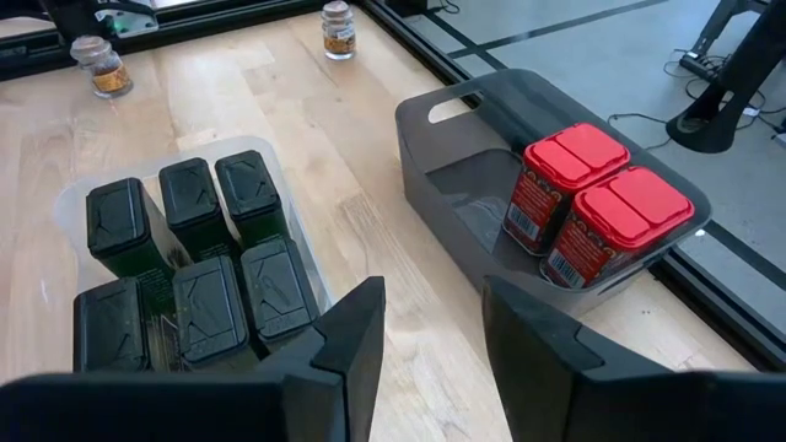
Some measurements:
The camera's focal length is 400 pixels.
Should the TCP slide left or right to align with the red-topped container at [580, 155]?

Right, as far as I can tell.

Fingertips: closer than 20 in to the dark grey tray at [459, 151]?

yes

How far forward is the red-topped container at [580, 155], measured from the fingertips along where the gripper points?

0.173 m along the approach axis.

